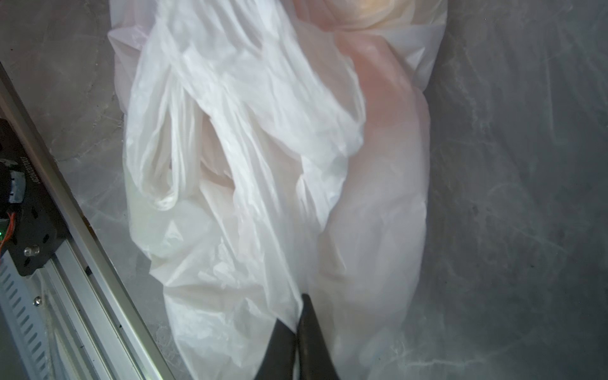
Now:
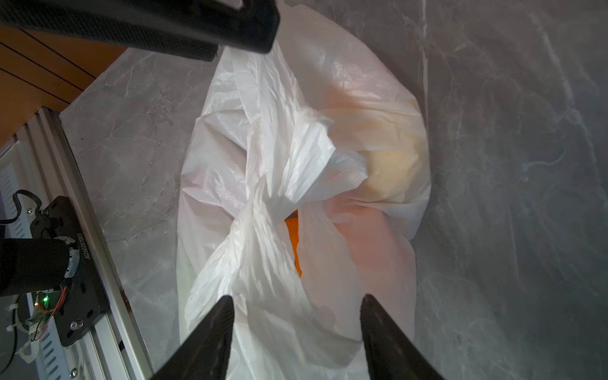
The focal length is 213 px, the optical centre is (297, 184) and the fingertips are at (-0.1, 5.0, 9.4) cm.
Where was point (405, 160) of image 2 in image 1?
out of view
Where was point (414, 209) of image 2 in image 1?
[426, 42]
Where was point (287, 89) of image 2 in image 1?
out of view
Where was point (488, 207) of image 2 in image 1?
[517, 51]
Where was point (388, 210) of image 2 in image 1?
[393, 38]
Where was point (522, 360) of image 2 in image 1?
[551, 222]
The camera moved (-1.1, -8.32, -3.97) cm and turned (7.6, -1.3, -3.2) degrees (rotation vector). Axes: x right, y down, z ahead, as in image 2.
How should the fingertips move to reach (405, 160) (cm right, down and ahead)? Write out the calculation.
In image 1: out of view, so can't triangulate
Estimated depth ≈ 16.2 cm
Right of the camera = (x - centre x) × depth / focal length = (405 - 297) × 16.2 / 213 = 8.2 cm
Down from the camera = (y - centre y) × depth / focal length = (160 - 184) × 16.2 / 213 = -1.8 cm
From the fingertips = (right, down, depth) - fingertips = (8.2, -1.8, 16.2) - (-0.1, 5.0, 9.4) = (8.3, -6.8, 6.8) cm
Between the fingers? no
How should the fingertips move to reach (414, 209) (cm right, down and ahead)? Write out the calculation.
In image 1: (426, 42)
Lens distortion: small
Corrected for the turn = (426, 42) rotated by (-7.6, 1.3, 3.2) degrees = (430, 85)
Disparity in y = 85 - 209 = -124 px
Pixels from centre = 85 - 184 = -99 px
Depth = (focal length × move down - pixels from centre × move ahead) / disparity = (213 × (-8.32) - (-99) × (-3.97)) / (-124) = (-1772.16 - 393.03) / (-124) = -2165.19 / (-124) = 17.5 cm
Right of the camera = (x - centre x) × depth / focal length = (414 - 297) × 17.5 / 213 = 9.6 cm
Down from the camera = (y - centre y) × depth / focal length = (209 - 184) × 17.5 / 213 = 2.1 cm
From the fingertips = (right, down, depth) - fingertips = (9.6, 2.1, 17.5) - (-0.1, 5.0, 9.4) = (9.7, -2.9, 8.1) cm
Between the fingers? no
